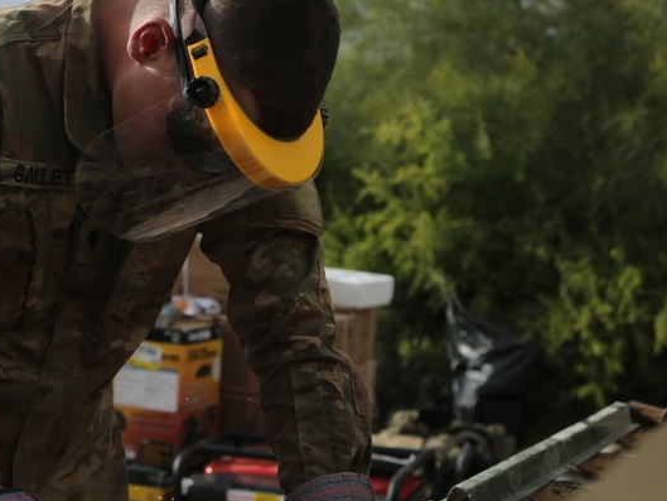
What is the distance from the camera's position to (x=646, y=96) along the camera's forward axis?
24.0ft

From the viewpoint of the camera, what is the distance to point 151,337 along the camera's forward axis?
4.53m

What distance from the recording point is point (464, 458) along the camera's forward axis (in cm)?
507

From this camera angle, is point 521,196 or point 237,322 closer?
point 237,322

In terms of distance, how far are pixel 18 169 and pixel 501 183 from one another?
20.1 ft

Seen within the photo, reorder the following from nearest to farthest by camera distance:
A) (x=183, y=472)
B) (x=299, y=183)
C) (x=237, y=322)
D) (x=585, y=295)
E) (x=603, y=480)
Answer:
(x=603, y=480)
(x=299, y=183)
(x=237, y=322)
(x=183, y=472)
(x=585, y=295)

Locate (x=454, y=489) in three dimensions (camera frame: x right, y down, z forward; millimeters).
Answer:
(256, 505, 2420)

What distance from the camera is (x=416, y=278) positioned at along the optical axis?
7528 mm

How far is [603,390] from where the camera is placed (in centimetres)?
703

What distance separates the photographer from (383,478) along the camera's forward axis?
4150mm

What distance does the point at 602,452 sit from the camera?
3078 millimetres

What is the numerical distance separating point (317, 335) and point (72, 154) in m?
0.59

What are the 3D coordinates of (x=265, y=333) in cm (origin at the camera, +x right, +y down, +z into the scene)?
(-13, 16, 219)

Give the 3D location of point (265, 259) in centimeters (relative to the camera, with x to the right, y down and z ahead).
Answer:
(-13, 2, 220)

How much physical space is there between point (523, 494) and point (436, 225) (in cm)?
498

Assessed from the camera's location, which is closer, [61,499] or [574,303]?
[61,499]

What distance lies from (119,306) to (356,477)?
0.54 m

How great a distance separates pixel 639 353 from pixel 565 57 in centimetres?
205

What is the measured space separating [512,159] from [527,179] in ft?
0.56

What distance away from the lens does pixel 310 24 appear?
73.6 inches

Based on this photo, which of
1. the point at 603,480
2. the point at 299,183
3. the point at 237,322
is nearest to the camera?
the point at 603,480

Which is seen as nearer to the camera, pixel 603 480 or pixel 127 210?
pixel 603 480

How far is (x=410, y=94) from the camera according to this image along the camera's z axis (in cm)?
803
